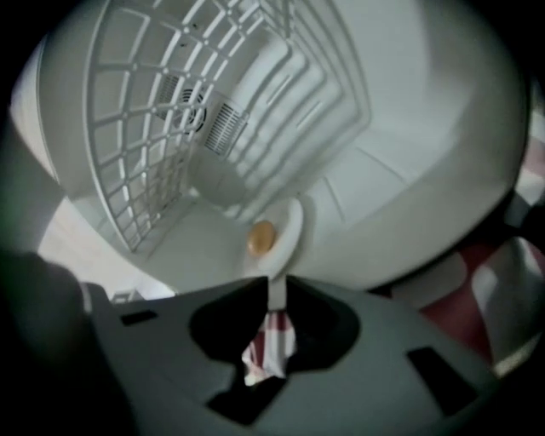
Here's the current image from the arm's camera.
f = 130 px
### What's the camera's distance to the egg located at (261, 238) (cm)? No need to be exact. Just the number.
18

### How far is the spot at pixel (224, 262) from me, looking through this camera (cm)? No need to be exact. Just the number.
25

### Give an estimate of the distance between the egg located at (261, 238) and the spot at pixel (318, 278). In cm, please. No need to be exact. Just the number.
9

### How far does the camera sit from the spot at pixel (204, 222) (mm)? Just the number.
269

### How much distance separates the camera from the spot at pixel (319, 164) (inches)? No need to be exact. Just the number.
8

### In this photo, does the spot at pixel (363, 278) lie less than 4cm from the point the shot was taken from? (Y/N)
N

